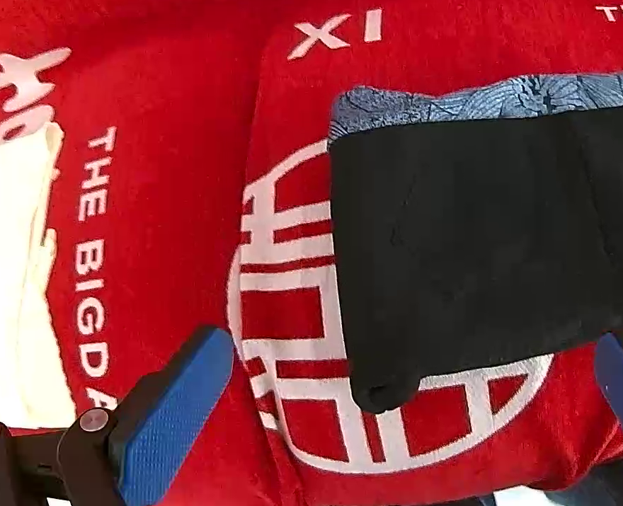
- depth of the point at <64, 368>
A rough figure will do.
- Roughly 37 centimeters from the viewpoint.
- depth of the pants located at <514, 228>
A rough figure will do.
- Roughly 25 centimeters from the viewpoint.
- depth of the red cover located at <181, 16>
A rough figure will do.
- Roughly 43 centimeters from the viewpoint.
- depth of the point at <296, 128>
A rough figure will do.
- Roughly 40 centimeters from the viewpoint.
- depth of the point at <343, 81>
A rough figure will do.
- Roughly 40 centimeters from the viewpoint.
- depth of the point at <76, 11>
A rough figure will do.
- Roughly 40 centimeters from the viewpoint.
